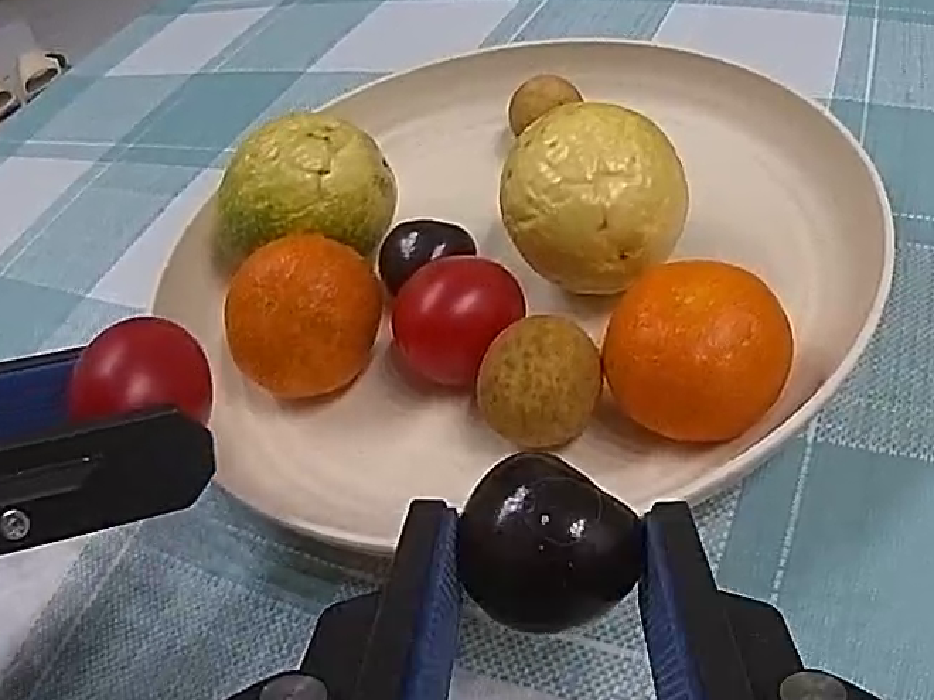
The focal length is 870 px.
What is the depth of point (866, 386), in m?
0.197
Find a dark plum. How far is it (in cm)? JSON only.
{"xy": [549, 542], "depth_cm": 11.2}
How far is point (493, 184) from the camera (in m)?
0.268
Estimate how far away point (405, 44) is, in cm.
37.1
